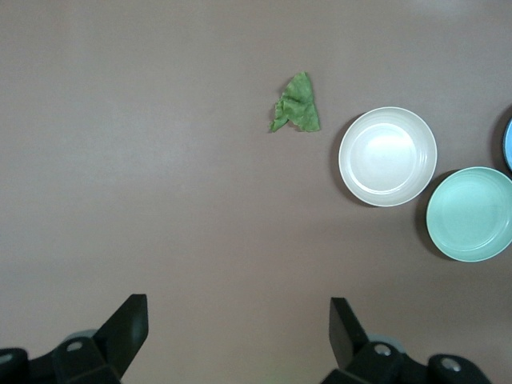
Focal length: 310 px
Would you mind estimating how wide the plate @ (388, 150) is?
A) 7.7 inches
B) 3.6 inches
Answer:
A
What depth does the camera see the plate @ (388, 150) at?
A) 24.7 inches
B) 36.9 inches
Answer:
A
